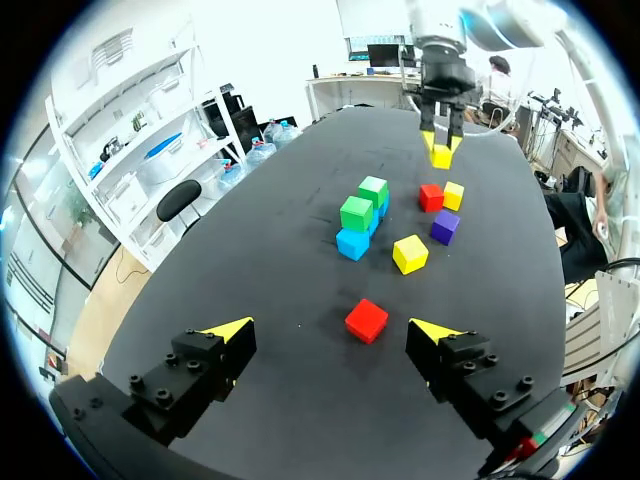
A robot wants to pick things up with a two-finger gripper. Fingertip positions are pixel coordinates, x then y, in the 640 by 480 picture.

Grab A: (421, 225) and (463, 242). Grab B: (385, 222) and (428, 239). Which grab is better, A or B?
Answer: A

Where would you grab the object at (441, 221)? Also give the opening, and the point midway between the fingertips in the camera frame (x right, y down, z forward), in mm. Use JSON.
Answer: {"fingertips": [[428, 223], [459, 241]], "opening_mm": 52, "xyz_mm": [157, -17, 259]}

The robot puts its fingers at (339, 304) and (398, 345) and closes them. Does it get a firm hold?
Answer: Yes

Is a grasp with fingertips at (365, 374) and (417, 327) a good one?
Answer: No

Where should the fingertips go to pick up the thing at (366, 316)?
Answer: [[346, 311], [388, 339]]

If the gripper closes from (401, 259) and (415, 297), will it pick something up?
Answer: No

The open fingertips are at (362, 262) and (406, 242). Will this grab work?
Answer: No

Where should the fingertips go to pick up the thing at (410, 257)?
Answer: [[385, 267], [428, 248]]

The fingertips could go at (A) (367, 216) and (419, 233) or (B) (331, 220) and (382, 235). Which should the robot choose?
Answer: B

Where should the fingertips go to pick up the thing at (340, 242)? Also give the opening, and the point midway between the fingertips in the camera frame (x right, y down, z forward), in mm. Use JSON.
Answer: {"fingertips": [[339, 218], [394, 202]], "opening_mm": 81, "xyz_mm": [51, -46, 277]}

